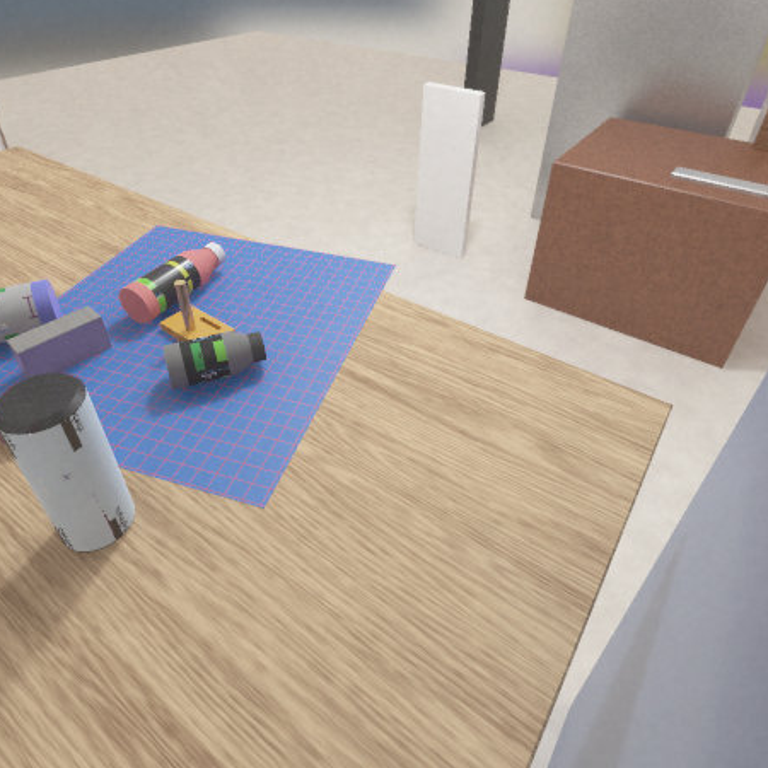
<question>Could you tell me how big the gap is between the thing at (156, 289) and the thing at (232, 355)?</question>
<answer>approx. 3.2 inches</answer>
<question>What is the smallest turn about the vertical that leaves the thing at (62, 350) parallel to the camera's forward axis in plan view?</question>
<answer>approx. 40°</answer>
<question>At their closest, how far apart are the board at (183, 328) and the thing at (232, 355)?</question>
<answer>approx. 0.5 inches</answer>
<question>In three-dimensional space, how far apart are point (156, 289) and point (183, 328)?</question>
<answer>approx. 2.2 inches</answer>
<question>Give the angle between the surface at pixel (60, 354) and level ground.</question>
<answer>approx. 90°</answer>
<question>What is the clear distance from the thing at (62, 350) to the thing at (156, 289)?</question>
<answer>approx. 1.5 inches</answer>
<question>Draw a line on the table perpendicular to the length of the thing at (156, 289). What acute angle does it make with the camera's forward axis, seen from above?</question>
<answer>approx. 63°</answer>
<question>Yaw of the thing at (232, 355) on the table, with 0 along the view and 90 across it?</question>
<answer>approx. 65°</answer>
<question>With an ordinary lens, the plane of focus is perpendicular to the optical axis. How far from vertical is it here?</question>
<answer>approx. 43°</answer>
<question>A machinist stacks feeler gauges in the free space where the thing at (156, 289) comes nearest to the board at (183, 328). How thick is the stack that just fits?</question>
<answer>approx. 0.4 inches</answer>
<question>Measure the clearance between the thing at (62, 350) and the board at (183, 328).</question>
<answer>approx. 2.1 inches</answer>
